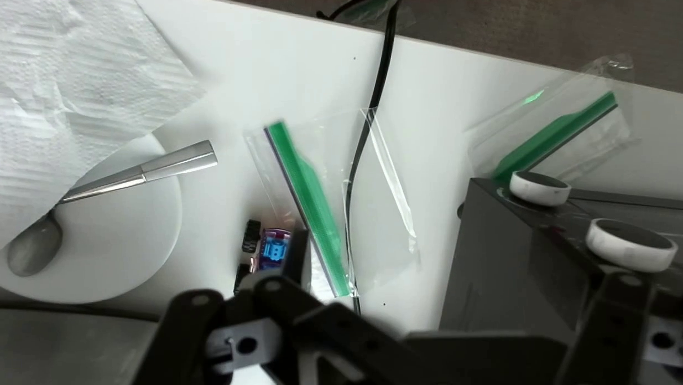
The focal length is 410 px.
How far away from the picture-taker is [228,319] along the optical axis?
0.358 ft

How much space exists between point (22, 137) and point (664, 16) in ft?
5.26

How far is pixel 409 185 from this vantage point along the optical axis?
0.36 metres

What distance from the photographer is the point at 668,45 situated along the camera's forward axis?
4.141ft

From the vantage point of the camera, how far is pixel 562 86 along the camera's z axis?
36.8 centimetres

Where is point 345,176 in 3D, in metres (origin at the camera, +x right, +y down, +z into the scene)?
(0.003, -0.013, 0.349)

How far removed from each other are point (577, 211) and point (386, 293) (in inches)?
7.01

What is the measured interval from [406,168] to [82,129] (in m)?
0.25

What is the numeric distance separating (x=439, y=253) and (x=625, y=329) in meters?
0.30

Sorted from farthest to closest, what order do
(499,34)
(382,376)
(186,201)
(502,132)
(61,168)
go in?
(499,34) → (502,132) → (186,201) → (61,168) → (382,376)

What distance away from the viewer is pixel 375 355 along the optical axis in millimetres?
82

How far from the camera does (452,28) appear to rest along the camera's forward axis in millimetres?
1121

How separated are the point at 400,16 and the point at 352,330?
1.14m

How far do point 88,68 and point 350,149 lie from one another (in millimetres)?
203

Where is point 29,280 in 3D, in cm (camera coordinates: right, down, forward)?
(-24.6, 6.9, 32.0)

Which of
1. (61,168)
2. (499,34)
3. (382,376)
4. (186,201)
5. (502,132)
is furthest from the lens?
(499,34)

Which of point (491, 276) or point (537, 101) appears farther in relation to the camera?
point (537, 101)

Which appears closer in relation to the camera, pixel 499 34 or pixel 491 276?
pixel 491 276

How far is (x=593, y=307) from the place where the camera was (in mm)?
96

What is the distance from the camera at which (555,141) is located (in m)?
0.37

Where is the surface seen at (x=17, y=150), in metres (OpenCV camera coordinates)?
(-0.225, -0.029, 0.284)

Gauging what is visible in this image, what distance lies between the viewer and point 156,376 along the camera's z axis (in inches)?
3.27

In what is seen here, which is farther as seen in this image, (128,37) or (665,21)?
(665,21)
